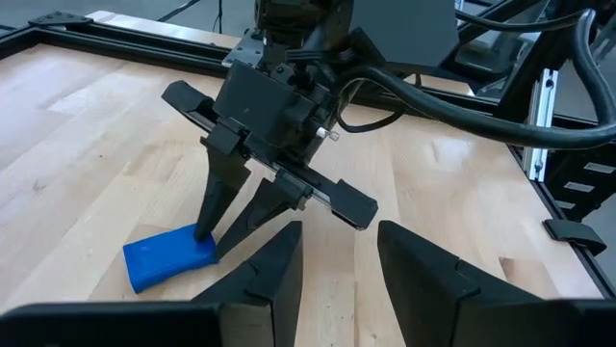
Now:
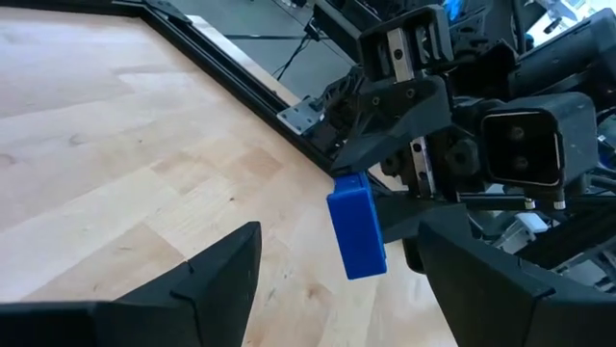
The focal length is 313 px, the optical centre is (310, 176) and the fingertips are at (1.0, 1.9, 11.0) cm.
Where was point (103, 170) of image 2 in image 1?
[78, 198]
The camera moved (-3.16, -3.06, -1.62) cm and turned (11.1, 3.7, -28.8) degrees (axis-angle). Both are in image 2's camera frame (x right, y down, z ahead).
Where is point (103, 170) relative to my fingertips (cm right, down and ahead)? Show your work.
In image 1: (78, 198)
Lens distortion: small
Without the rotation = (78, 198) rotated by (-11.1, -3.7, 28.8) degrees = (51, 133)
Parallax in x = 51 − 103 = -52 px
Pixels from centre = 51 − 310 = -259 px
Depth = (focal length × move right − pixels from centre × move ahead) ÷ parallax = (313 × (-3.16) − (-259) × (-1.62)) ÷ (-52) = (-989.08 − 419.58) ÷ (-52) = -1408.66 ÷ (-52) = 27.1 cm
Right of the camera ≈ -18.2 cm
Down from the camera ≈ -0.6 cm
Offset = (right, down, depth) − fingertips = (-18.2, -0.6, 27.1) − (1.0, 1.9, 11.0) = (-19.2, -2.5, 16.1) cm
Between the fingers? no
